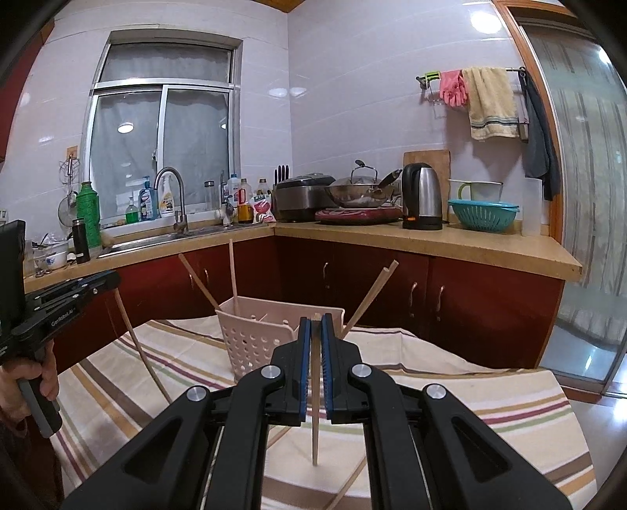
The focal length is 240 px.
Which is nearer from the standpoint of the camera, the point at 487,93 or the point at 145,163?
the point at 487,93

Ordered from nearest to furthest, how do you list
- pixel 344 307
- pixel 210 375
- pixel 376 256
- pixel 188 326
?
pixel 210 375 → pixel 188 326 → pixel 376 256 → pixel 344 307

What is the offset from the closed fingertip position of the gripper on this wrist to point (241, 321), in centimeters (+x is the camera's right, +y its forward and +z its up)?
(-10.1, 18.3, -3.9)

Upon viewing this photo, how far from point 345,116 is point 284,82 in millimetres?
762

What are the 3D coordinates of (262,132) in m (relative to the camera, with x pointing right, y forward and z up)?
(-0.378, 1.539, 0.965)

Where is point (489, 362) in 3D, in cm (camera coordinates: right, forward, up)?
(46.8, 47.9, -25.9)

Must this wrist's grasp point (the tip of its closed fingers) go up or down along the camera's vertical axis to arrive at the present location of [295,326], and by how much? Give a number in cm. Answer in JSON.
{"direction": "down", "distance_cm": 5.6}

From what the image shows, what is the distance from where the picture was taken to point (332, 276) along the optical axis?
86.6cm

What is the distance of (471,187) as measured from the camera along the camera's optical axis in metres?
0.742

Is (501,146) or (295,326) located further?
(501,146)

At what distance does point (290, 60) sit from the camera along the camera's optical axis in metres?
1.500

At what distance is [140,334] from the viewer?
50.6cm

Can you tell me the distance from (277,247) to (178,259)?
0.456m

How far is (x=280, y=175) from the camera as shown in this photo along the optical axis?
136.5 cm

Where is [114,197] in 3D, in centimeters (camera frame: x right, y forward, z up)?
(-125.0, 106.6, 42.5)

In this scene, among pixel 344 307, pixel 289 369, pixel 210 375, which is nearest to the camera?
pixel 289 369

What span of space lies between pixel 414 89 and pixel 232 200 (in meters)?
1.222

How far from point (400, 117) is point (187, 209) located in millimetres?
1400

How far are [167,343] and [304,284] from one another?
619 mm

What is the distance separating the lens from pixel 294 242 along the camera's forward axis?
0.991 m

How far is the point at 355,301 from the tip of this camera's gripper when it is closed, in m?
0.696

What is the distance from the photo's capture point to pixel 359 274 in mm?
769

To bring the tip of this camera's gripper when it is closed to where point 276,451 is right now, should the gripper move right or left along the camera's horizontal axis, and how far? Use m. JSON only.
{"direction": "left", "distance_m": 0.049}

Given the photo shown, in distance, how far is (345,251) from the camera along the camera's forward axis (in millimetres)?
794

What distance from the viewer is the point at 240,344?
32.9 cm

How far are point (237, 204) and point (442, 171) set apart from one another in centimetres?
113.2

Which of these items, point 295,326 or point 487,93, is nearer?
point 295,326
